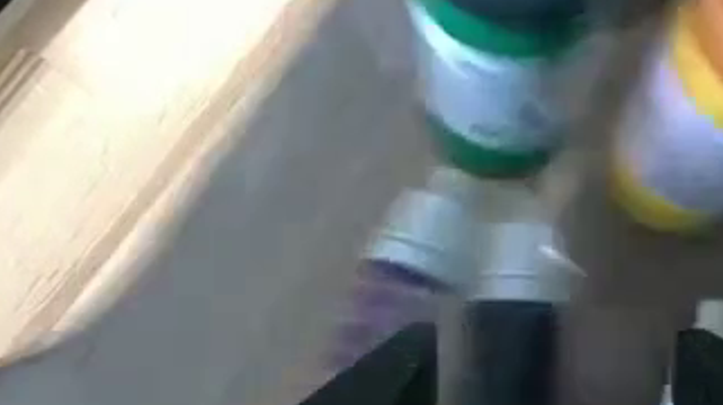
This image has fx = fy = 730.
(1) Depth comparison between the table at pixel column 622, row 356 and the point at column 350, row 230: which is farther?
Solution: point at column 350, row 230
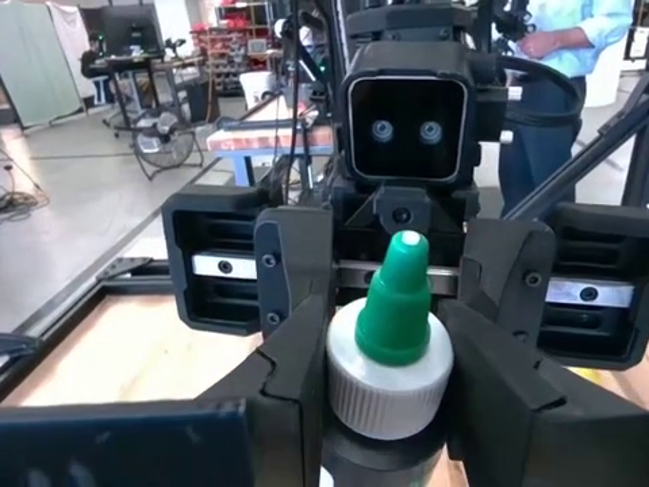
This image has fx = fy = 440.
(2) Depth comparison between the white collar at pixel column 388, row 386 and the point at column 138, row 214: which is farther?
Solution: point at column 138, row 214
